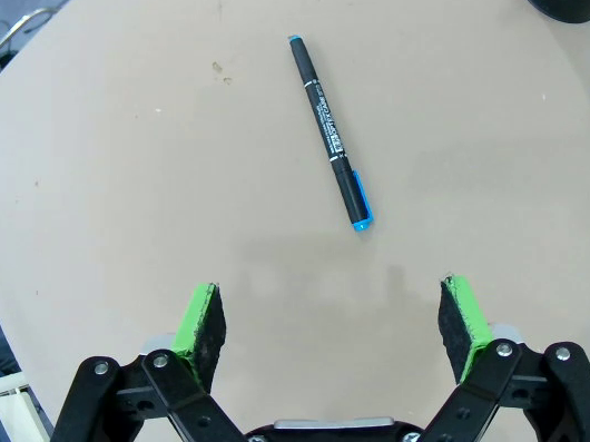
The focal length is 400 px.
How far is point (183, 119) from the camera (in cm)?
27.2
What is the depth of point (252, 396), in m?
0.244
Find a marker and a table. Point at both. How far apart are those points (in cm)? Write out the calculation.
Marker: pixel (330, 134), depth ≈ 24.4 cm
Table: pixel (130, 187), depth ≈ 27.3 cm
Offset in the image plane ≈ 14.7 cm
Depth offset = 27.3 - 24.4 = 2.9 cm
Straight-line distance = √(offset in the image plane² + depth offset²) = √(14.7² + 2.9²) = 15.0 cm
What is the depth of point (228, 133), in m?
0.265
